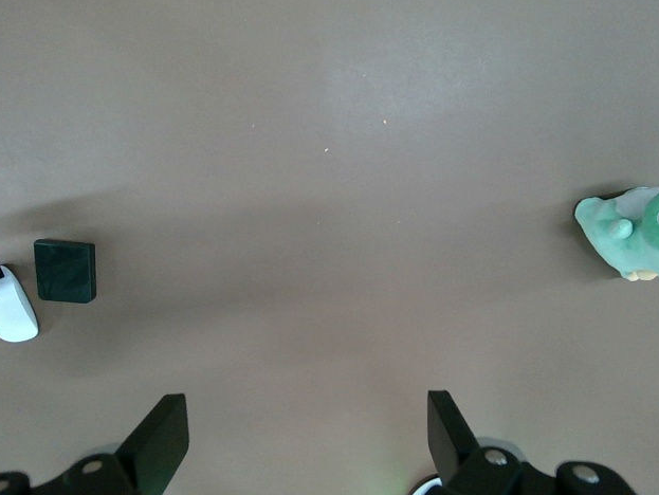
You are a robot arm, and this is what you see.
(1) Is it the case that pixel (303, 145) lies farther from the camera than pixel (260, 446)?
Solution: No.
(2) How far into the scene is pixel (239, 200), counting from the camera?
Solution: It's about 21.7 inches away.
(3) Camera distance of pixel (259, 294)?
Solution: The depth is 22.9 inches.
(4) How far off is pixel (128, 289) from whoever took this picture?
Solution: Its depth is about 22.8 inches.
(5) How far does pixel (359, 95) lie from the point of view of this shot?
Solution: The camera is 20.5 inches from pixel (359, 95).
